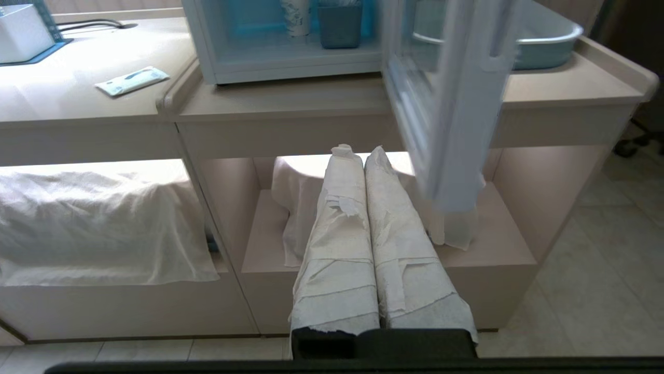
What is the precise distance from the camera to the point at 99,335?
1.180 m

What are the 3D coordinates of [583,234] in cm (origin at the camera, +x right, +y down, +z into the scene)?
(109.1, 20.1, 146.0)

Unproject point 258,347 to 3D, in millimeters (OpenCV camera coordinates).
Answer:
(-262, 554, 1168)

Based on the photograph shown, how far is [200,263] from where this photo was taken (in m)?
0.931

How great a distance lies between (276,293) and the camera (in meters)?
1.005

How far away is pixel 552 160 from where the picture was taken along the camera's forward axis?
0.835 metres

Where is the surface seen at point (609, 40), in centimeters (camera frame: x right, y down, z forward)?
(176.8, -94.2, 214.8)

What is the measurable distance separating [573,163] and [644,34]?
6.226ft

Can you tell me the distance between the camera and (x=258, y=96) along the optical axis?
63.6 centimetres

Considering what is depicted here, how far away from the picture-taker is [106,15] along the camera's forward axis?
3.686 ft

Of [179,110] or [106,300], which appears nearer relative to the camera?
[179,110]

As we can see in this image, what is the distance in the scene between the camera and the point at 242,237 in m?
0.964

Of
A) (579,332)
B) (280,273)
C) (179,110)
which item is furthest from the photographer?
(579,332)

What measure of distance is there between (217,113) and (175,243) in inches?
18.98

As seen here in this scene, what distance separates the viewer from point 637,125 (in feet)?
6.602

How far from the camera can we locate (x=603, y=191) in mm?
1624

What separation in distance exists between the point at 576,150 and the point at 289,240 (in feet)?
2.446

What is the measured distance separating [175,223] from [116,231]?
181mm

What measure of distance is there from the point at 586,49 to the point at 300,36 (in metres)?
0.602

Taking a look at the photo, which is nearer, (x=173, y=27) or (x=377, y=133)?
(x=377, y=133)

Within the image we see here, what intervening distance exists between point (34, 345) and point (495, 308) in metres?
1.607

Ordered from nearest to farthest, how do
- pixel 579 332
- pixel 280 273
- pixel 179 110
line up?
1. pixel 179 110
2. pixel 280 273
3. pixel 579 332

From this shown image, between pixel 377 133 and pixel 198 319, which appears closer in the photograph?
pixel 377 133
